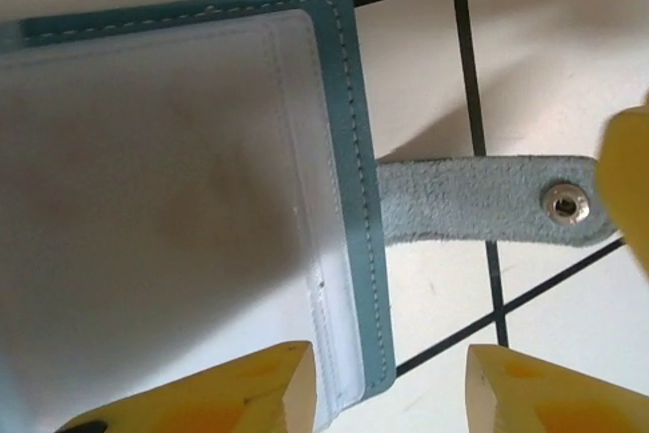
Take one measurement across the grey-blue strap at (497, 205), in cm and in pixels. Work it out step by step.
Physical size ≈ 2.0 cm
Opposite edges: (497, 156), (497, 240)
Apparent size = 240 - 156 = 84 px
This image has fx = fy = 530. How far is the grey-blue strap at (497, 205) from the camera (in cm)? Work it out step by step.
Depth = focal length × physical size / apparent size = 530 × 2.0 / 84 = 12.6 cm
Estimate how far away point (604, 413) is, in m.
0.07
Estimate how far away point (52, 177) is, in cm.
8.8
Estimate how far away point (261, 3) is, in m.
0.10
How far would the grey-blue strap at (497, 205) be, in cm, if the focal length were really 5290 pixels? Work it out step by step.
Depth = focal length × physical size / apparent size = 5290 × 2.0 / 84 = 126.0 cm
